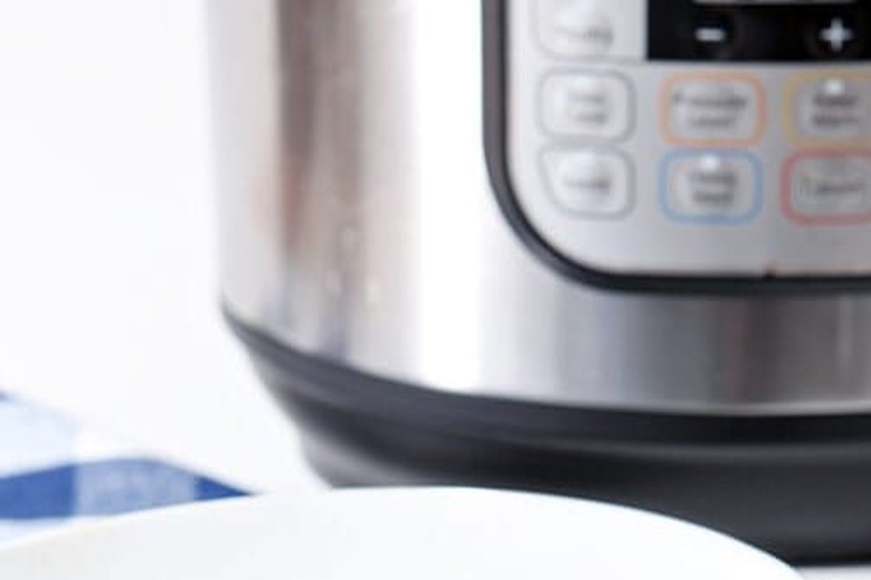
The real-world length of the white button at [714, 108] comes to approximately 1.8 centimeters.
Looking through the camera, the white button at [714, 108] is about 61.8 centimeters away.
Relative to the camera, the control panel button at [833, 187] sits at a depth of 62.3 centimeters.
